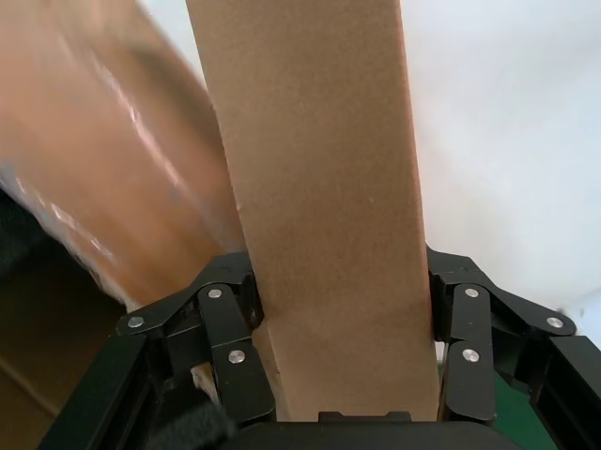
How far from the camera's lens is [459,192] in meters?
0.345

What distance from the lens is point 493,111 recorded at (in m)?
0.321

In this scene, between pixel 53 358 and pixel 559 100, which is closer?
pixel 559 100

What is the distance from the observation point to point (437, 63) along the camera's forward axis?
31.3 centimetres

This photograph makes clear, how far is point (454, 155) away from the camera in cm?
33.5

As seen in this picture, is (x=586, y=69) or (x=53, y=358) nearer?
(x=586, y=69)

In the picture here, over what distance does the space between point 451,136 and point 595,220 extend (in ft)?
0.492

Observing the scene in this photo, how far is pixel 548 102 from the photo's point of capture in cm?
31.6

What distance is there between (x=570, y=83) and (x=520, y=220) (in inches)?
4.50

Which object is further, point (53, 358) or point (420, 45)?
point (53, 358)

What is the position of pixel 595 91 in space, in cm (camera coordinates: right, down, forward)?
(22.9, -10.4, 31.1)

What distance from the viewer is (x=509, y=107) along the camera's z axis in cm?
31.9

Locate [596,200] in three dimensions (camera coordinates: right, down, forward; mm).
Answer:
(251, -21, 338)

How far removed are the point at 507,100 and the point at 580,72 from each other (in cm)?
5.6

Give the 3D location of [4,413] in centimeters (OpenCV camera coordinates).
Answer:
(-29.6, 18.9, 40.9)

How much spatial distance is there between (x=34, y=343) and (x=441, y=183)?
0.460 meters

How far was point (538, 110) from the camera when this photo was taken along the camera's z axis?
12.52 inches

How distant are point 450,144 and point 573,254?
0.154m

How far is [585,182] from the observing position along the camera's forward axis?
334mm

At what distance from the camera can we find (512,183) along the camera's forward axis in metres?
0.339

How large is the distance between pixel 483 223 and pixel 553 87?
0.119 meters
